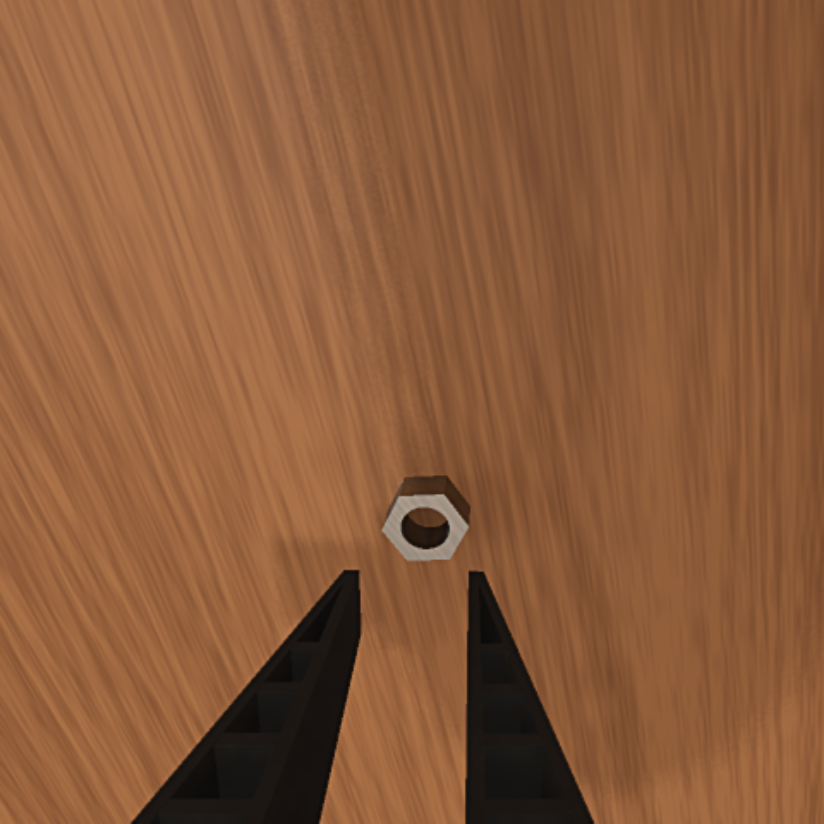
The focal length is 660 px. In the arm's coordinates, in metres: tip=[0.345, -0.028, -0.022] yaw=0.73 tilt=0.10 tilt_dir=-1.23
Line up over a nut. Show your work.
Nut: at (418, 534)
Where the gripper would land: (435, 489)
Error right in the picture ≈ -0.004 m
Error up in the picture ≈ -0.012 m
Picture right, in the arm's axes = (cos(yaw), sin(yaw)) = (cos(0.73), sin(0.73)) = (0.745, 0.667)
Picture up, in the arm's axes = (-sin(yaw), cos(yaw)) = (-0.667, 0.745)
Move = error right * picture right + error up * picture up = -0.004 * (0.745, 0.667) + (-0.012) * (-0.667, 0.745) = (0.005, -0.012) m
Goal = tip + move = (0.345, -0.028) + (0.005, -0.012) = (0.350, -0.040) m
Distance to move = sqrt(0.005^2 + (-0.012)^2) = 0.013 m
Lined up before the move (within 0.02 m)? 0.013 < 0.02, so yes
